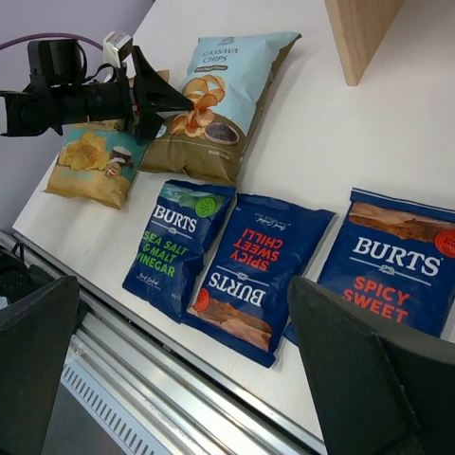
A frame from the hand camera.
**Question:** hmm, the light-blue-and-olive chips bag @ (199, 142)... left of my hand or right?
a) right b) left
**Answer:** a)

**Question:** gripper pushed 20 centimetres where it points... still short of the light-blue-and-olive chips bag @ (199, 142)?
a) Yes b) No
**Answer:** a)

